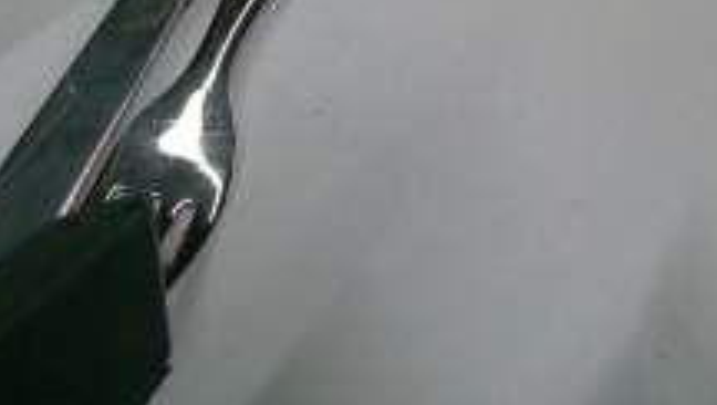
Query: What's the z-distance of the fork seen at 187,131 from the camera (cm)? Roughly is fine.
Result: Approximately 15 cm.
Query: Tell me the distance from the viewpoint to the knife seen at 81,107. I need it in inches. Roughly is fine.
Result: Somewhere near 6 in.
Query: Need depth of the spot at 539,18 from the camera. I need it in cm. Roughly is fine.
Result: Depth: 17 cm.
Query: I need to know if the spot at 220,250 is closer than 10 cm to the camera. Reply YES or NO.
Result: NO
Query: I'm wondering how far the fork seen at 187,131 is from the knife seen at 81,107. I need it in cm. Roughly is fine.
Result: About 2 cm.
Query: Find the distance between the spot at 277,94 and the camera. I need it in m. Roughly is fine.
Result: I'd say 0.15 m.
